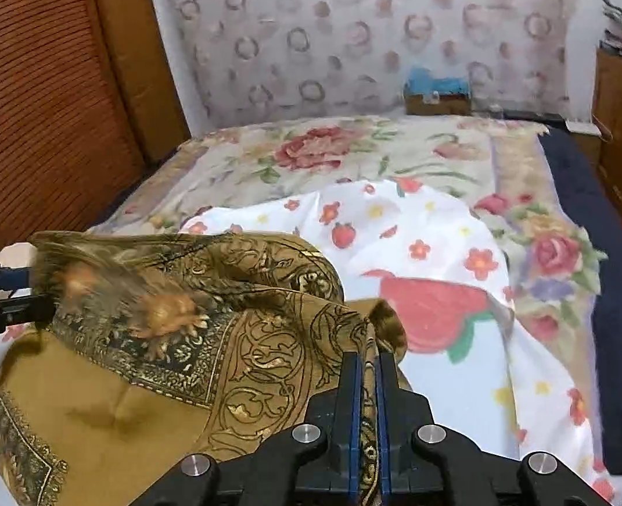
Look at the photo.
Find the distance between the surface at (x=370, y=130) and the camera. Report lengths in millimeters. 1095 millimeters.
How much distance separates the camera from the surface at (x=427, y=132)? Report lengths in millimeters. 1018 millimeters.
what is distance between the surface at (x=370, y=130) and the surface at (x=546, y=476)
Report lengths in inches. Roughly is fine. 45 inches.
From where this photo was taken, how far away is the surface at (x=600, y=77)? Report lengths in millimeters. 1164 millimeters.
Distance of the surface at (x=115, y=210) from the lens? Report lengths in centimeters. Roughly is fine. 99 centimeters.
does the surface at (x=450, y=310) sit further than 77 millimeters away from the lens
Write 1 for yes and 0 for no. 1
